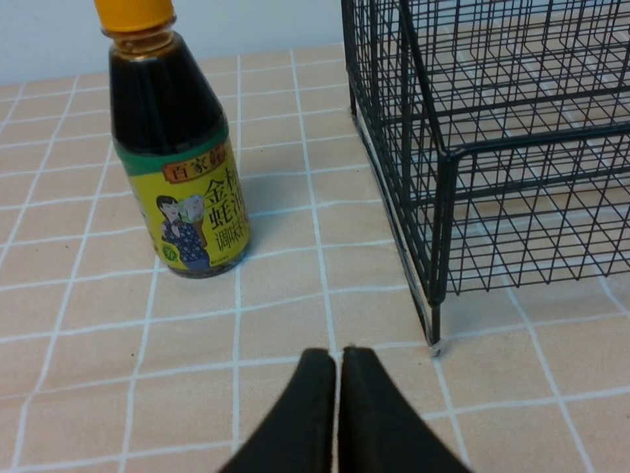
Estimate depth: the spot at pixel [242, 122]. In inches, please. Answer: 19.1in
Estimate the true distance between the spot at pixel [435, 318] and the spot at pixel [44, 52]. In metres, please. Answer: 0.467m
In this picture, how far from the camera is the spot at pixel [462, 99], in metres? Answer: 0.470m
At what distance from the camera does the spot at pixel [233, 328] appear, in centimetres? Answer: 32.2cm
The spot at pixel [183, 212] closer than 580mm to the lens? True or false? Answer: True
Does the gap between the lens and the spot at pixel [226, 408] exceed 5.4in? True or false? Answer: True
